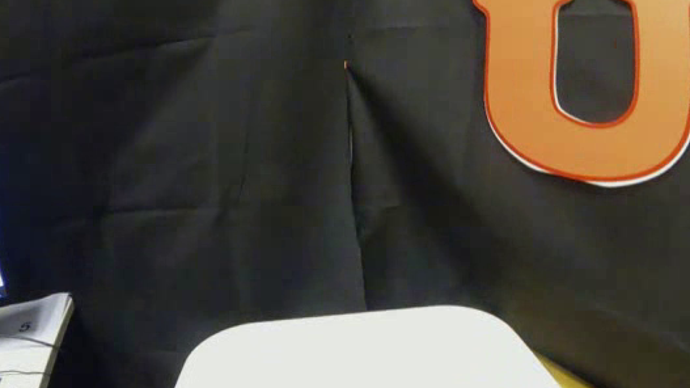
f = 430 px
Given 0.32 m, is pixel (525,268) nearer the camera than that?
No
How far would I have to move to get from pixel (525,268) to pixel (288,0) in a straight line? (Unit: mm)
644 mm
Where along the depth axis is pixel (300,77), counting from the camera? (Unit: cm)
73 cm
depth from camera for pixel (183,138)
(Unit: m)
0.72 m
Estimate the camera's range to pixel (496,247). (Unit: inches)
21 in
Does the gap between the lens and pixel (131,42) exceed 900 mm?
No
